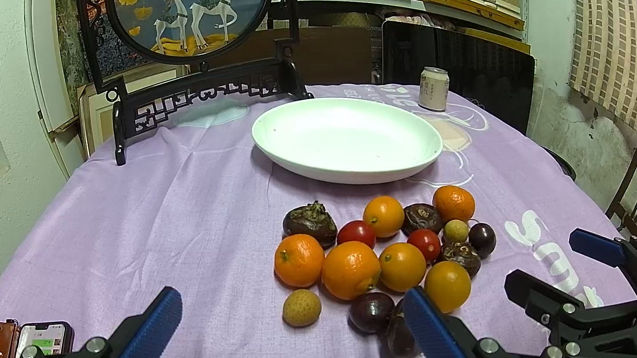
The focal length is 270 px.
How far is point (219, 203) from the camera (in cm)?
28.4
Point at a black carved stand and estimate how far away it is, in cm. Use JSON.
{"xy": [139, 112], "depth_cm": 43.8}
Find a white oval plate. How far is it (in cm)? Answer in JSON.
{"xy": [336, 140], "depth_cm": 37.7}
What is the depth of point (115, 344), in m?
0.065
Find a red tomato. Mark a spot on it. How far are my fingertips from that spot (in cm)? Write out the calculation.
Where the fingertips would meet: pixel (290, 280), depth ≈ 13.1 cm
Red tomato: pixel (361, 231), depth ≈ 20.4 cm
Forward = object depth - fingertip depth = 20.4 - 13.1 = 7.3 cm
Right of the fingertips ≈ 5.4 cm
Down from the fingertips ≈ -1.8 cm
Distance = √(forward² + right² + down²) = √(7.3² + 5.4² + (-1.8)²) = 9.3 cm
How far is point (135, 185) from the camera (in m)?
0.330
